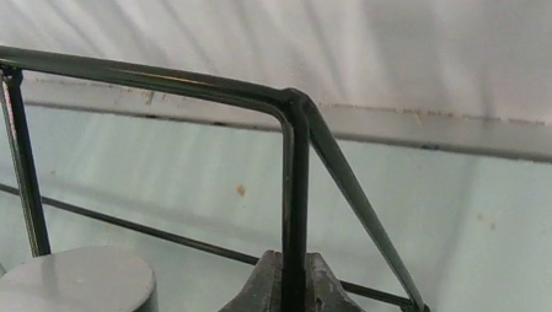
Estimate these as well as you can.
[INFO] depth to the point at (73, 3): 13 inches
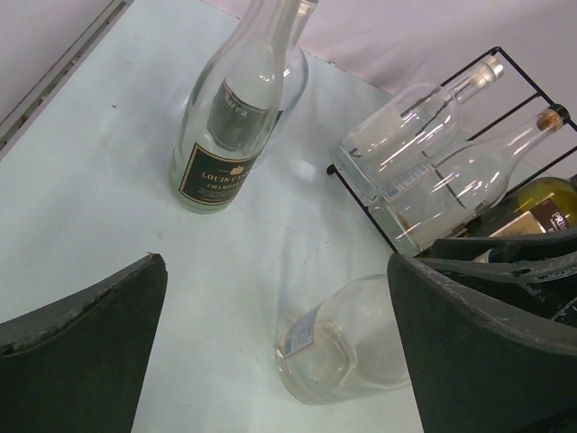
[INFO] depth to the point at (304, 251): 19 inches
